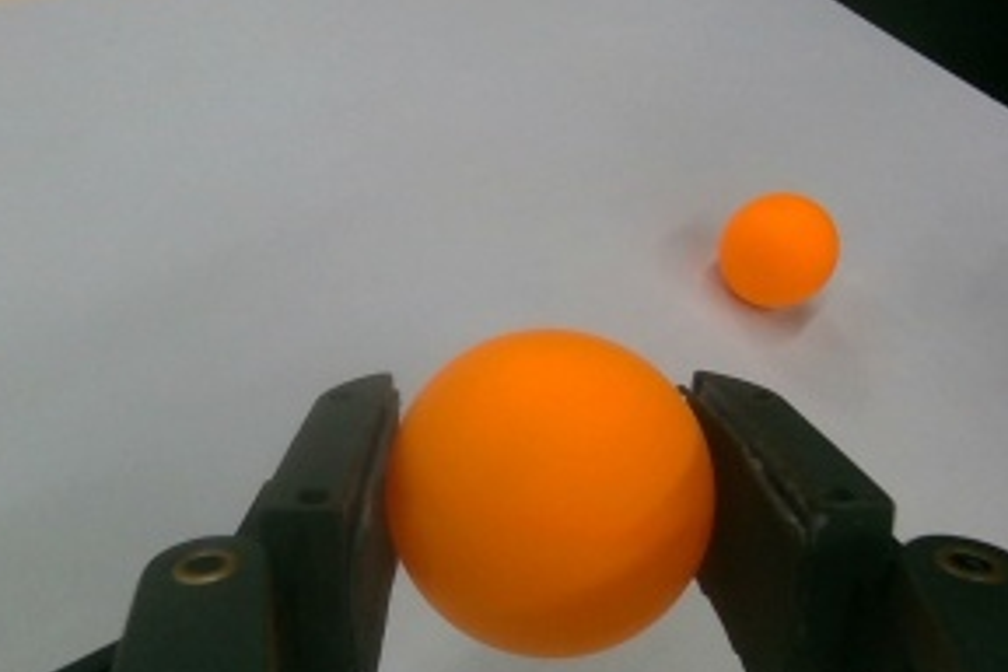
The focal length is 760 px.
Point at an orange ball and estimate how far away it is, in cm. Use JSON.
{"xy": [547, 474], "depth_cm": 6.8}
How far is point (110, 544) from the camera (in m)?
0.176
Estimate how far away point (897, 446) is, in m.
0.254
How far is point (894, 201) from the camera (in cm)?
34.5
